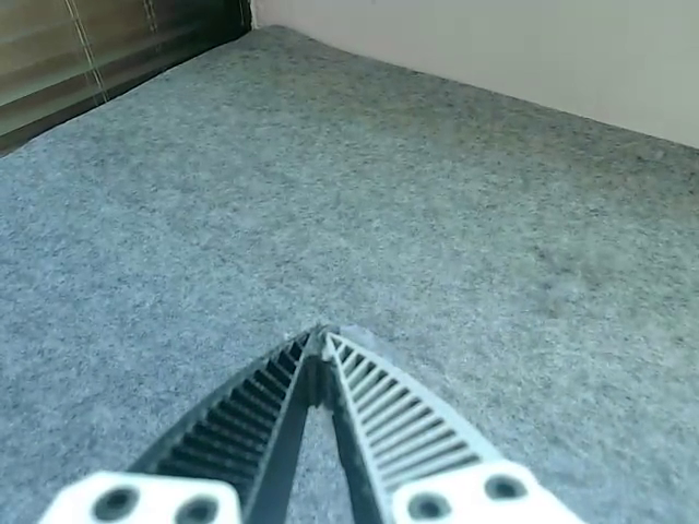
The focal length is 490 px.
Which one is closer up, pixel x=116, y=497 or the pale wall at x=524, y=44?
Pixel x=116, y=497.
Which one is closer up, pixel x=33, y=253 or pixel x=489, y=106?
Pixel x=33, y=253.
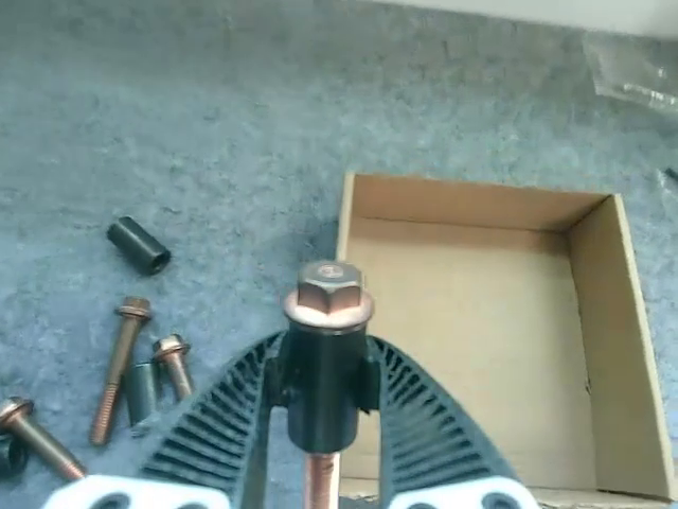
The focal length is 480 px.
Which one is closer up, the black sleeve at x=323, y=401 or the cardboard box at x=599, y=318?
The black sleeve.
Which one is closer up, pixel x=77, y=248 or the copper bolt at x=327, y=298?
The copper bolt at x=327, y=298.
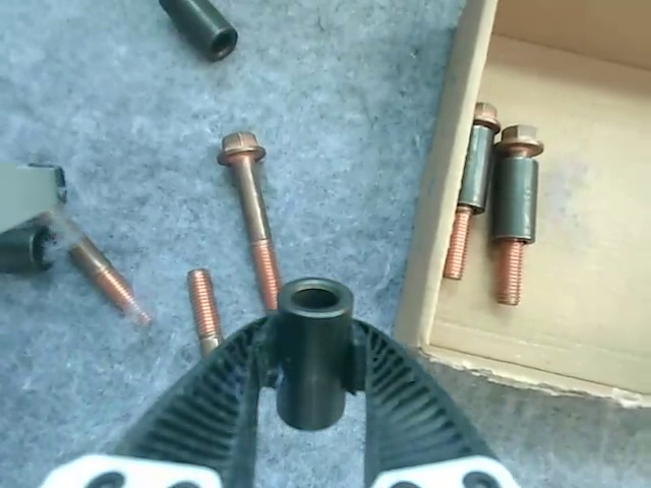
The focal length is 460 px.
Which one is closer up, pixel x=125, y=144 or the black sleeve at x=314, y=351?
The black sleeve at x=314, y=351.
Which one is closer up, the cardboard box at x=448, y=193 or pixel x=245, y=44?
The cardboard box at x=448, y=193.
